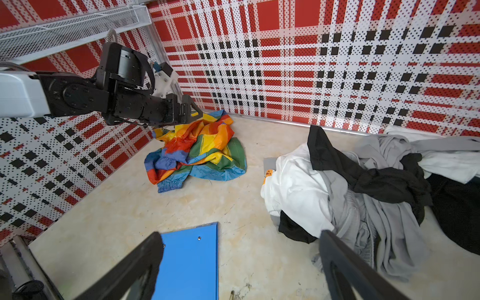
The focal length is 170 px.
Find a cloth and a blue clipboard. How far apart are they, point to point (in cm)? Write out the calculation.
Cloth: at (200, 152), depth ~ 56.4 cm
Blue clipboard: at (187, 279), depth ~ 35.3 cm
Difference in the image plane ~ 24.4 cm
Depth difference = 56.4 - 35.3 = 21.1 cm
Straight-line distance = sqrt(difference in the image plane**2 + depth difference**2) = sqrt(24.4**2 + 21.1**2) = 32.3 cm
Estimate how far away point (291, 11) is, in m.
0.48
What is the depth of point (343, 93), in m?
0.57
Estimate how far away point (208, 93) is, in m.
0.85
